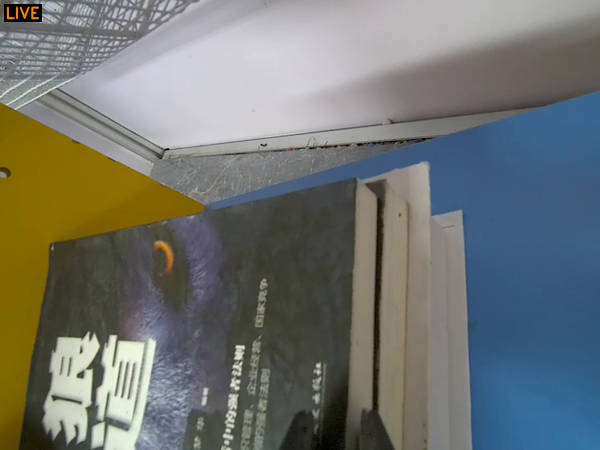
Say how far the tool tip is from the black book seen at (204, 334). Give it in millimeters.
approx. 60 millimetres
